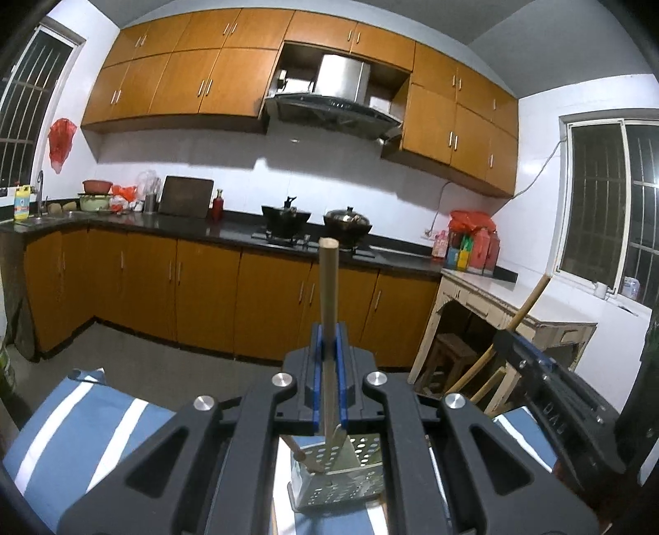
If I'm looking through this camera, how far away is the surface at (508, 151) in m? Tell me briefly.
1.55 m or so.

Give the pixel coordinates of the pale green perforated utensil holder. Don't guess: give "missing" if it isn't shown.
(354, 473)

